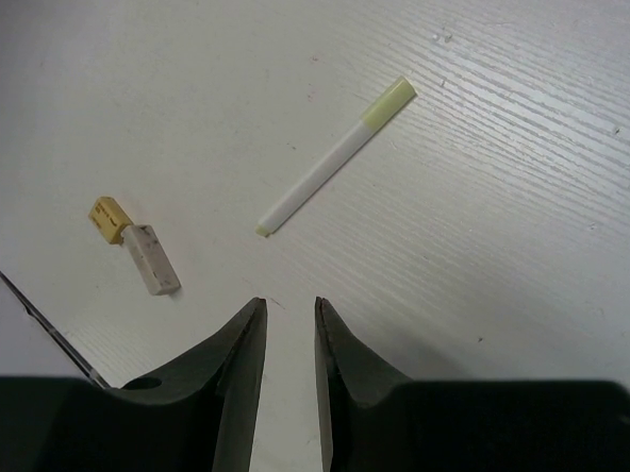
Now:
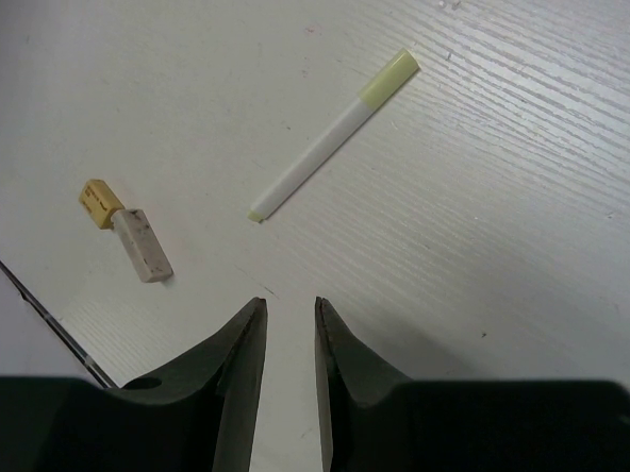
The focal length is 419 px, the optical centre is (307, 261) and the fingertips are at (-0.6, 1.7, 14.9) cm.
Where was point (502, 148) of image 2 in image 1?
[493, 166]
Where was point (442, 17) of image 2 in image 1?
[436, 49]
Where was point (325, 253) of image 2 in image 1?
[329, 265]
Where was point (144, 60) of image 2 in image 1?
[155, 84]
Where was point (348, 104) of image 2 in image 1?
[351, 126]
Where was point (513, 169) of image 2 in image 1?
[503, 185]
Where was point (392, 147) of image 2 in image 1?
[391, 165]
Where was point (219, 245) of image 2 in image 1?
[227, 258]
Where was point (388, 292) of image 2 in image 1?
[390, 301]
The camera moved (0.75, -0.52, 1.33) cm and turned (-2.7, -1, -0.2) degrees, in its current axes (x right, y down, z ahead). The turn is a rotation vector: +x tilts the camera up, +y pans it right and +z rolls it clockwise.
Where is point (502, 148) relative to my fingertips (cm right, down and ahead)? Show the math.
Match in image 1: (493, 166)
Lens distortion: small
Corrected for the turn = (493, 166) rotated by (2.7, 1, 0.2) degrees = (504, 145)
Shift in y = 145 - 148 = -3 px, too small to triangulate
Depth ≈ 18.9 cm
Right of the camera = (x - centre x) × depth / focal length = (502 - 307) × 18.9 / 419 = 8.8 cm
Down from the camera = (y - centre y) × depth / focal length = (148 - 261) × 18.9 / 419 = -5.1 cm
Offset = (right, down, depth) - fingertips = (8.8, -5.1, 18.9) - (-0.6, 1.7, 14.9) = (9.4, -6.8, 4.0) cm
Would the fingertips close on that exact spot? no
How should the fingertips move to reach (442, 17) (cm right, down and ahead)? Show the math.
Match in image 1: (436, 49)
Lens distortion: small
Corrected for the turn = (436, 49) rotated by (2.7, 1, 0.2) degrees = (448, 23)
Shift in x = 448 - 442 = 6 px, too small to triangulate
Depth ≈ 19.4 cm
Right of the camera ≈ 6.3 cm
Down from the camera ≈ -11.5 cm
Offset = (right, down, depth) - fingertips = (6.3, -11.5, 19.4) - (-0.6, 1.7, 14.9) = (6.9, -13.2, 4.5) cm
Would the fingertips close on that exact spot? no
